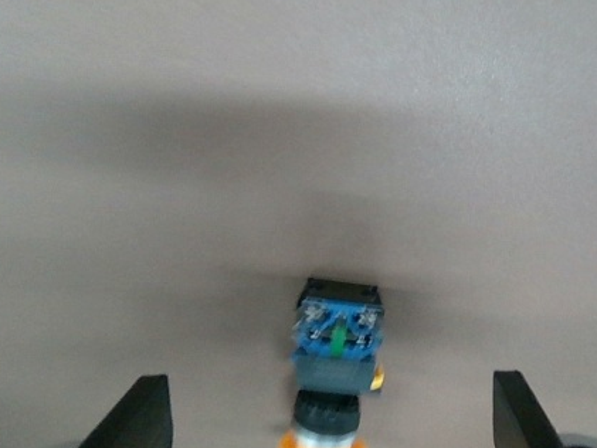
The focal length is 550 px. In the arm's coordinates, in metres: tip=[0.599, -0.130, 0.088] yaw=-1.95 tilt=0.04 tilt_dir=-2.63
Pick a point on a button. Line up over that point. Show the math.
Button: at (332, 387)
Going straight down, the gripper lands at: (335, 308)
Gap right in the picture ≈ -0.001 m
Gap up in the picture ≈ -0.032 m
Picture right, in the arm's axes = (cos(yaw), sin(yaw)) = (cos(-1.95), sin(-1.95)) = (-0.370, -0.929)
Picture up, in the arm's axes = (-sin(yaw), cos(yaw)) = (0.929, -0.370)
Move = gap right * picture right + gap up * picture up = -0.001 * (-0.370, -0.929) + (-0.032) * (0.929, -0.370) = (-0.029, 0.013) m
New position = tip + move = (0.599, -0.130) + (-0.029, 0.013) = (0.570, -0.117) m
Length of the move = sqrt((-0.029)^2 + 0.013^2) = 0.032 m
Lined up before moving (within 0.02 m)? 0.032 >= 0.02, so no
